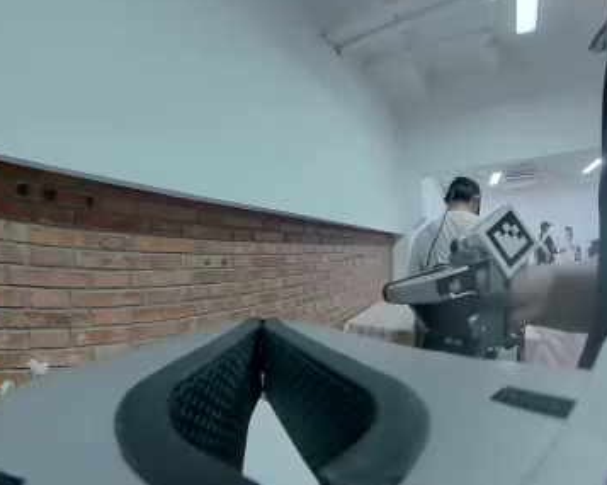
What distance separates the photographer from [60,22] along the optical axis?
1.050ft

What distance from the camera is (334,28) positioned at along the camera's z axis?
1.706 m

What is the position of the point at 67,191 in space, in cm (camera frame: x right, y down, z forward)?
(-65.6, -11.9, 52.1)

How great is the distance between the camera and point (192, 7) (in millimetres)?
667

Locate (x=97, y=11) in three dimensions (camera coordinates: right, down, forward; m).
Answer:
(-0.568, -0.654, 0.393)

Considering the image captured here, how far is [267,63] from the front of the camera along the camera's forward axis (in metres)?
1.042

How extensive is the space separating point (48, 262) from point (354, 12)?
9.465 ft

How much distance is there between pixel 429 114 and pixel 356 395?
12.885 feet

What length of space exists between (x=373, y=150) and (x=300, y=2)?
137.1 cm

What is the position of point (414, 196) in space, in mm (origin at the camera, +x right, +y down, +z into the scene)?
(1406, -541, 3181)

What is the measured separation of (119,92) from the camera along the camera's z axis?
0.506m

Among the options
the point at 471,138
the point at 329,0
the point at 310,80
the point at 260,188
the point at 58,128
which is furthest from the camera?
the point at 471,138

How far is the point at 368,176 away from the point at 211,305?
1610 mm

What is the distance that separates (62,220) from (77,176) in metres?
0.144

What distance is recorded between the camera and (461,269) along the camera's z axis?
0.321m

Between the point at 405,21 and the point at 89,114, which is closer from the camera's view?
the point at 89,114

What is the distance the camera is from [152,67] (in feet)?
1.889

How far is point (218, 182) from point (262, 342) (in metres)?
0.802

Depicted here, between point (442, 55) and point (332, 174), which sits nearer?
point (332, 174)

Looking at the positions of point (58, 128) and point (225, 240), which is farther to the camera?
point (225, 240)

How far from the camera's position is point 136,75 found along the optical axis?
540 millimetres

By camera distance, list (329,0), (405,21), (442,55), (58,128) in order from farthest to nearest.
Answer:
(442,55)
(329,0)
(405,21)
(58,128)

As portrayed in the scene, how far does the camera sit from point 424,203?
3180mm
